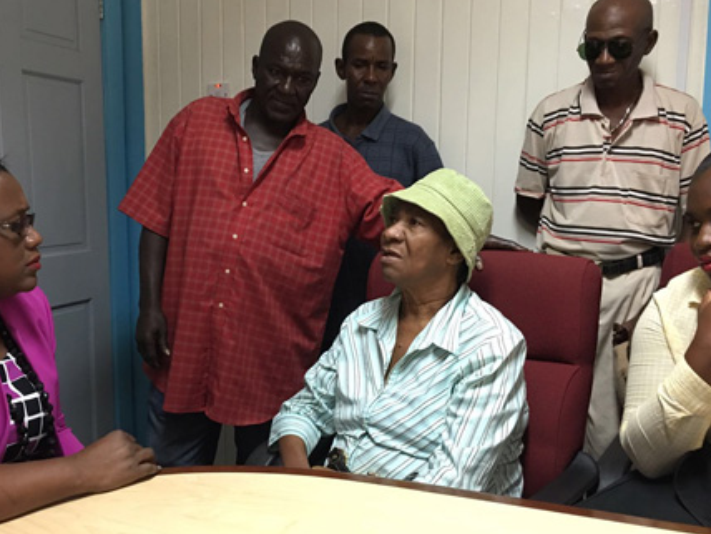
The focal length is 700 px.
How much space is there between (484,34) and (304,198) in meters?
0.88

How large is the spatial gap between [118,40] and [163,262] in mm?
1172

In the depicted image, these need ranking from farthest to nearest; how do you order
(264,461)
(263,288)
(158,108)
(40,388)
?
(158,108) > (263,288) > (264,461) > (40,388)

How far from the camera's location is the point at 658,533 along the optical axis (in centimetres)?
94

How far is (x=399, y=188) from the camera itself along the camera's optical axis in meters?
2.00

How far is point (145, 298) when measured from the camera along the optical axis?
6.76 feet

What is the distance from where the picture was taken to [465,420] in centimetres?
144

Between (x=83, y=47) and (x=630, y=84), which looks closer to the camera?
(x=630, y=84)

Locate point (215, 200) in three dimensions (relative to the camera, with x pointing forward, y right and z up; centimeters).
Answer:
(198, -40, 19)

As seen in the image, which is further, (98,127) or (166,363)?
(98,127)

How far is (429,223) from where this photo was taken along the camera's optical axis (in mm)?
1597

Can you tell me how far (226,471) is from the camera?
1.09 metres

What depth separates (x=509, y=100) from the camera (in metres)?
2.35

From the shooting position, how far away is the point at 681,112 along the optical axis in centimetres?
199

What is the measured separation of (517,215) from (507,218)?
0.12 ft

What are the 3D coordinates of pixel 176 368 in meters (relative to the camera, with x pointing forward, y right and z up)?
(2.02, -0.52, -0.30)

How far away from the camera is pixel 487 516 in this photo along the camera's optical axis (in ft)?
3.18

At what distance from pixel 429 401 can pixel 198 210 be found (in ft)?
2.96

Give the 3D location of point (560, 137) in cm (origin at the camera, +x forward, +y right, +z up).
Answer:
(208, 59, 37)

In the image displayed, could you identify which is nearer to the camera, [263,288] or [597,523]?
[597,523]

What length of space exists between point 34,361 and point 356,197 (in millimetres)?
1021

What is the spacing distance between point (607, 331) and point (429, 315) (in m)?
0.65

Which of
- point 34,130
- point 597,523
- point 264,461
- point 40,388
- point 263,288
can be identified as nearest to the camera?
point 597,523
